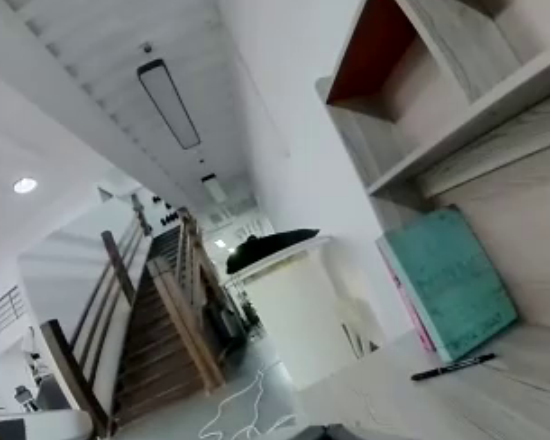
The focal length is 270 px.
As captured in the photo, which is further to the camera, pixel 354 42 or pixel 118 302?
pixel 118 302

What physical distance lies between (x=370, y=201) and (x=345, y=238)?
71.3 cm

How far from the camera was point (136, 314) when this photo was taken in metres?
3.707

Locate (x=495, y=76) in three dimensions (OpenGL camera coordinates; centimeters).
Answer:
(23.2, 17.9, -24.3)

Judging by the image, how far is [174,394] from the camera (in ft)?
7.403

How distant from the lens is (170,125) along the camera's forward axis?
238.1cm

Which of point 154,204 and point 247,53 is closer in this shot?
point 247,53

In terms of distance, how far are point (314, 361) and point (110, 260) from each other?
13.979 ft

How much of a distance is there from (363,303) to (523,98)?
1258mm

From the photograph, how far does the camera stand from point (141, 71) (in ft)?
5.695

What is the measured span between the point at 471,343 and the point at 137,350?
365.6 cm

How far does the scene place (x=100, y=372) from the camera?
8.353ft

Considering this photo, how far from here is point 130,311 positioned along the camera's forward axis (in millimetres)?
3736

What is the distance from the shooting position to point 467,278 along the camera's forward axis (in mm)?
394

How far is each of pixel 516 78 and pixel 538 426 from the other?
0.346 metres

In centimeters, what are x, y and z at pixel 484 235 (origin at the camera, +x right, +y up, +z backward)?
(37.2, -0.9, -40.6)

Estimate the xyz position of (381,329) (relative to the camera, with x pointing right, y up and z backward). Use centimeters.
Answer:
(51.2, -51.9, -117.2)

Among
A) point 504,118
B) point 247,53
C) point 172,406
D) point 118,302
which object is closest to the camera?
point 504,118

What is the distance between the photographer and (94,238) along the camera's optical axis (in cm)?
414.1

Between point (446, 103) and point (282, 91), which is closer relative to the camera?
point (446, 103)

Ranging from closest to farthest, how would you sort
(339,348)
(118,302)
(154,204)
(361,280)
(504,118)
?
1. (504,118)
2. (339,348)
3. (361,280)
4. (118,302)
5. (154,204)

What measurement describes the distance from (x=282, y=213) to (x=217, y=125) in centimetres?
136.4

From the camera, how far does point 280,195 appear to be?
2.457m
